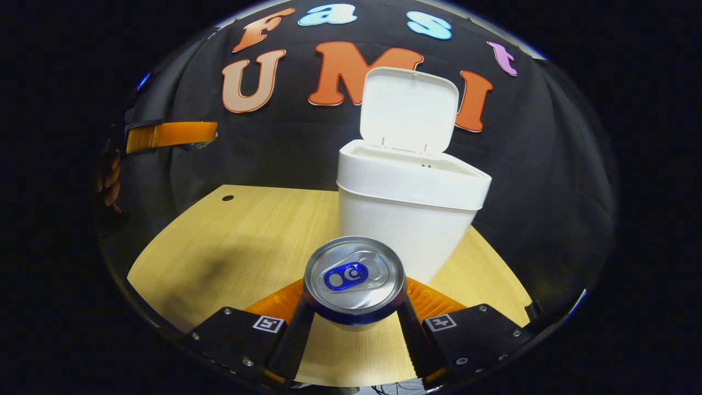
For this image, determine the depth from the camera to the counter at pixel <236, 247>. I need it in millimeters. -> 382 millimeters
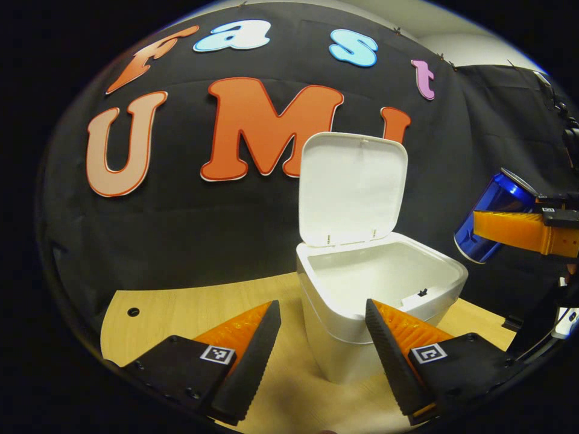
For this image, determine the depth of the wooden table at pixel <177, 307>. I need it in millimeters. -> 467 millimeters
